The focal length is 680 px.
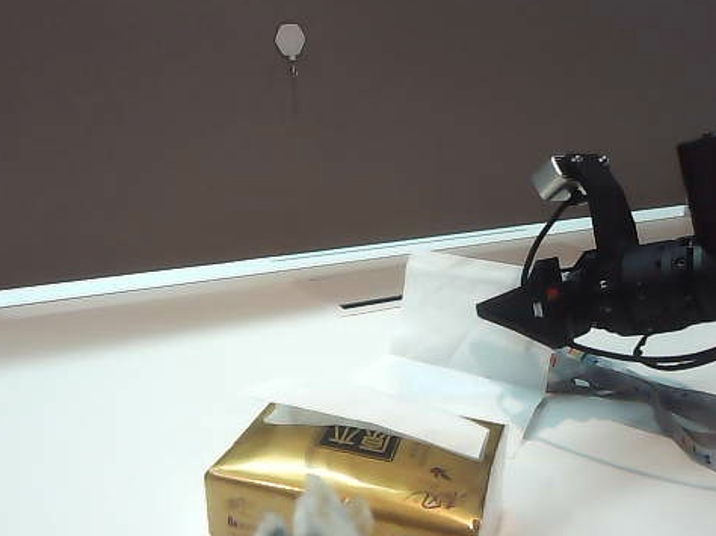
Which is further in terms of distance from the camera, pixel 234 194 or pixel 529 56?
pixel 529 56

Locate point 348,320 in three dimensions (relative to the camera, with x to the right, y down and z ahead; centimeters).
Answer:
(-0.9, 5.1, 65.7)

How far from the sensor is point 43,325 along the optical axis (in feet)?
2.052

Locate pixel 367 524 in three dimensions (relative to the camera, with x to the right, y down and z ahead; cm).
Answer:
(0.4, 11.7, 31.0)

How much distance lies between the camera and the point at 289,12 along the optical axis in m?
0.685

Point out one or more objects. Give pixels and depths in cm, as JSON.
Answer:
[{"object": "box", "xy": [352, 508], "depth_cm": 31.2}, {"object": "tissue", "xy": [456, 343], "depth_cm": 54.4}]

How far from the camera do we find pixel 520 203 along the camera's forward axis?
0.909 meters

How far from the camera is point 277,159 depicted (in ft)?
2.394

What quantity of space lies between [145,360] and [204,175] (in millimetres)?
218

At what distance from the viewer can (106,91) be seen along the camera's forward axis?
0.632 metres

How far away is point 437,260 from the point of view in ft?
1.763

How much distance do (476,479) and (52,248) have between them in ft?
1.625

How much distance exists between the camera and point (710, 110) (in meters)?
1.019

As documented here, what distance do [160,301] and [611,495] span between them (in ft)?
1.510

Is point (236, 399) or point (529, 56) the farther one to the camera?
point (529, 56)

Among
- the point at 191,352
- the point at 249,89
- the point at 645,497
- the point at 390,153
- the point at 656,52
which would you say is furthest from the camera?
the point at 656,52

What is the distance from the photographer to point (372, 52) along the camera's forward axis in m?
0.739

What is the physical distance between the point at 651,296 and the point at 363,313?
309 mm
